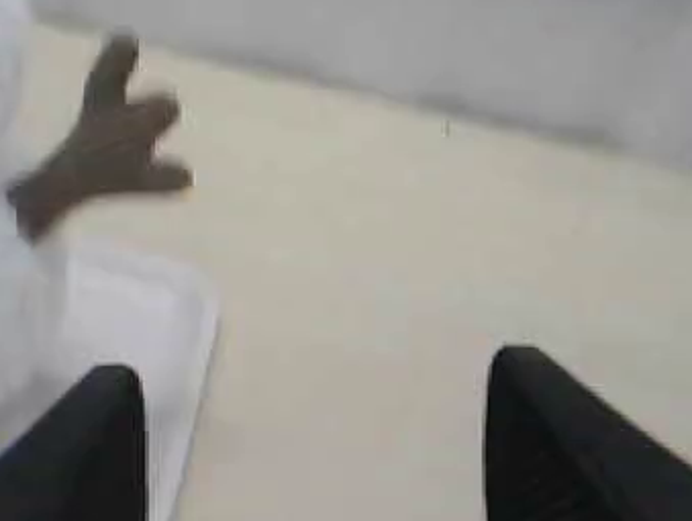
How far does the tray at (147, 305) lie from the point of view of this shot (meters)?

0.466 m.

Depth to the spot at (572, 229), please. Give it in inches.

25.8 in.

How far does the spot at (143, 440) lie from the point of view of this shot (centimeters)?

11.8 cm.

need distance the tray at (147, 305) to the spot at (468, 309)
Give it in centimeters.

17.4 cm.

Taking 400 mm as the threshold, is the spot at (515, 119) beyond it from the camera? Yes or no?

Yes.

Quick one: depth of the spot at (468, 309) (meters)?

0.542 m.

